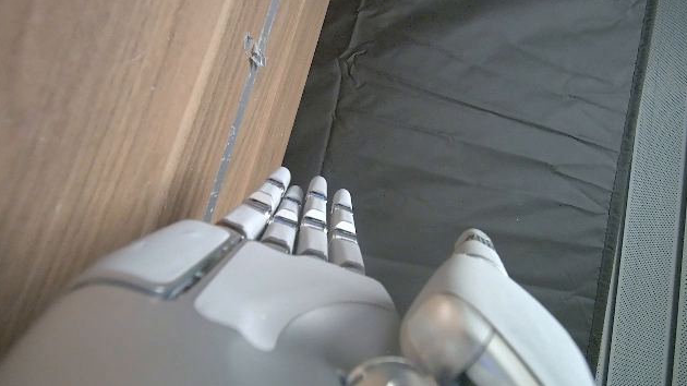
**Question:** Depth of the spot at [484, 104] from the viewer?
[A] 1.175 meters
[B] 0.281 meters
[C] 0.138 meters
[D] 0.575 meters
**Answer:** D

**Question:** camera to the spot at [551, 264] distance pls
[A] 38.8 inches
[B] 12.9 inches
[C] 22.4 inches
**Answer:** C

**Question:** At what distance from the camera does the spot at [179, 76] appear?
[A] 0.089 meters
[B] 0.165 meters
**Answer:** B

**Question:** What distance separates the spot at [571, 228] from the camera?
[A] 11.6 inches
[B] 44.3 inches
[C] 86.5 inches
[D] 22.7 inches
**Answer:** D

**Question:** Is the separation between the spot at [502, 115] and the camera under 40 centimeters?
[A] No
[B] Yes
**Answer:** A

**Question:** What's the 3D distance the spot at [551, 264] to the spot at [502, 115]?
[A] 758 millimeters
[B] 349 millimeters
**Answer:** B

